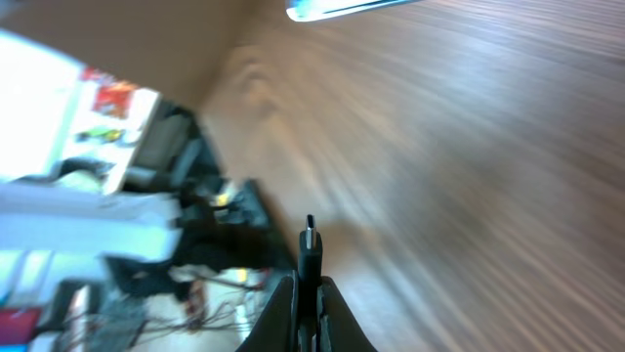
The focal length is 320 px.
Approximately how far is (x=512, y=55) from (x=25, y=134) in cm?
251.7

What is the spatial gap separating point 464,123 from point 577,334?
187 millimetres

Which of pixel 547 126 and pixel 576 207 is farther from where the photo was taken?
pixel 547 126

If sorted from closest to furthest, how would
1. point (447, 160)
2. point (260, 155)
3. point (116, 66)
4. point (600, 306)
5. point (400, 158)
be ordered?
1. point (600, 306)
2. point (447, 160)
3. point (400, 158)
4. point (260, 155)
5. point (116, 66)

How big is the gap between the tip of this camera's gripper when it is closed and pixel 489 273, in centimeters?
23.0

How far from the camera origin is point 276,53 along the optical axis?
61.6 centimetres

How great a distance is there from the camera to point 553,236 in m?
0.236

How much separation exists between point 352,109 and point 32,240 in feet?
1.215

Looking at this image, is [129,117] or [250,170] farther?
[129,117]

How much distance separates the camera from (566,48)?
25.8 centimetres

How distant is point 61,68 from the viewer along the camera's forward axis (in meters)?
1.815

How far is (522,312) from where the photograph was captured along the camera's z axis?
0.239 metres

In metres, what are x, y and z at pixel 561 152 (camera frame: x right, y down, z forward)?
(0.196, -0.018, 0.244)

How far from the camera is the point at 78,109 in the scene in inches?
76.25

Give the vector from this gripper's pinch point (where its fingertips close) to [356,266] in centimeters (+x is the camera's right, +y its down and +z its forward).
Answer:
(5.5, 7.0, 26.9)

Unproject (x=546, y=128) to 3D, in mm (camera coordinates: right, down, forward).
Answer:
(193, -38, 255)

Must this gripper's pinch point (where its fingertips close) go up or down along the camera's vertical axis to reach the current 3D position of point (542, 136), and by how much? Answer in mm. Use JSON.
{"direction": "up", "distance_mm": 66}

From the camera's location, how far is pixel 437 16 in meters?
0.358

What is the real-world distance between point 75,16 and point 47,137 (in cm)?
181.5

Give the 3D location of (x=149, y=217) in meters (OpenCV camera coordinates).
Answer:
(-0.170, 0.045, 0.336)

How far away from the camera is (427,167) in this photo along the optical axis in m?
0.326

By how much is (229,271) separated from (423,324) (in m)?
0.239

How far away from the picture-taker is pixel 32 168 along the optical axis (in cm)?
203.7

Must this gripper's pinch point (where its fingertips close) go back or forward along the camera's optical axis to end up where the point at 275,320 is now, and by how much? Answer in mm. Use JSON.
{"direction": "back", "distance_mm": 29}

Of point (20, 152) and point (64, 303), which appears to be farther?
point (20, 152)

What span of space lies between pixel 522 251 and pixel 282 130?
38.8 cm

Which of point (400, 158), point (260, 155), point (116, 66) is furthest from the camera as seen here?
point (116, 66)
